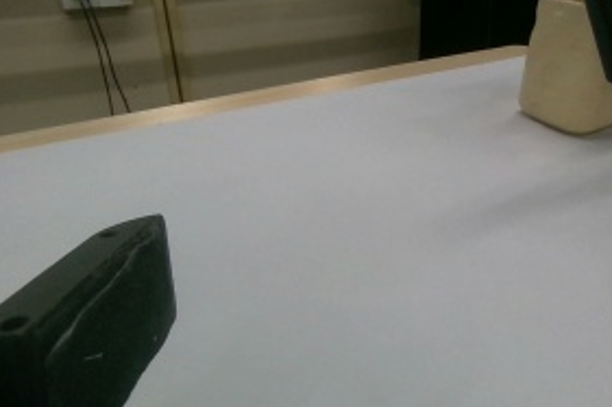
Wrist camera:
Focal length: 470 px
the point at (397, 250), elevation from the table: 0 millimetres
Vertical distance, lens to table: 175 millimetres
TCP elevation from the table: 108 millimetres
